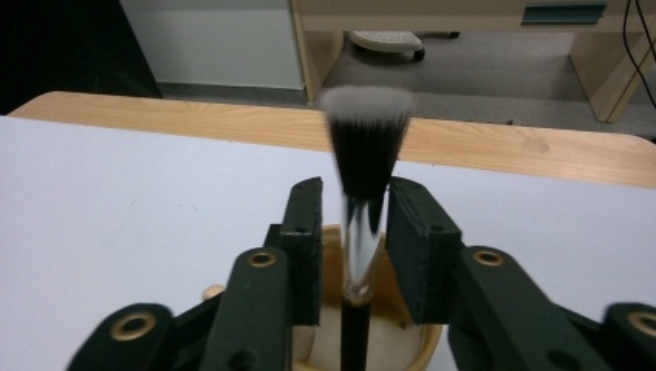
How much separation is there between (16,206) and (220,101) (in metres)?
1.36

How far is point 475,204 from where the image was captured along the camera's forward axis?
25.5cm

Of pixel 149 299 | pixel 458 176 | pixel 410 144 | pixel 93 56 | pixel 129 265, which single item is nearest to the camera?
pixel 149 299

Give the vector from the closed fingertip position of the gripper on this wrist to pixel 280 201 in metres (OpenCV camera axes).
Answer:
(-0.047, 0.007, 0.168)

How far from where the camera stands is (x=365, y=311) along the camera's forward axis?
106mm

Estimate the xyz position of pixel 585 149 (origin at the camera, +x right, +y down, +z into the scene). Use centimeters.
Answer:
(24.1, -3.4, 31.0)

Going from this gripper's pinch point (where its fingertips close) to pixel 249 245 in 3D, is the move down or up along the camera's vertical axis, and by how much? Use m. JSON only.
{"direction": "down", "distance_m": 0.038}

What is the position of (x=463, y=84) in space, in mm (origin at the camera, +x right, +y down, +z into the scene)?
(629, -467, 1547)

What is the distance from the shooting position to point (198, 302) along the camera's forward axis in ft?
0.73

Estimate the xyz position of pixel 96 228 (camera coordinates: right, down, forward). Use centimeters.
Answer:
(-19.4, 3.6, 28.2)

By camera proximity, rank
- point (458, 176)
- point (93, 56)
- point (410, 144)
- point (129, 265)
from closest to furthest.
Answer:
point (129, 265) → point (458, 176) → point (410, 144) → point (93, 56)

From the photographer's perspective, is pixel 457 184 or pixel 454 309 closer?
pixel 454 309

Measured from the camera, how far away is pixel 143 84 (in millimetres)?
1431

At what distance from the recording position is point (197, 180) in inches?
12.26

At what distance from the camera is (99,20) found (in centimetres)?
122.6

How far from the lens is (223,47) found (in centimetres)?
146.4

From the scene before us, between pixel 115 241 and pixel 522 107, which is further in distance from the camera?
pixel 522 107

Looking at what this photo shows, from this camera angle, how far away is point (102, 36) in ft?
4.12

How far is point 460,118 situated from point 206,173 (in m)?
1.27

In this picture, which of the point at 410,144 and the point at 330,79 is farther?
the point at 330,79

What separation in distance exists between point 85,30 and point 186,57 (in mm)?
408

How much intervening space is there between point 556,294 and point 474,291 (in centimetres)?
18.2

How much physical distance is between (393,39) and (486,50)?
50.8cm

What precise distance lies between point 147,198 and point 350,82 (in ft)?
4.89

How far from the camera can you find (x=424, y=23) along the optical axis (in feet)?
3.96

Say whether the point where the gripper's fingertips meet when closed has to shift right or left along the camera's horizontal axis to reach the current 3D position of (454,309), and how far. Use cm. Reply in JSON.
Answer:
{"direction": "right", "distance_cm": 1.9}

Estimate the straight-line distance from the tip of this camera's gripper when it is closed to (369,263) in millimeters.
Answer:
23
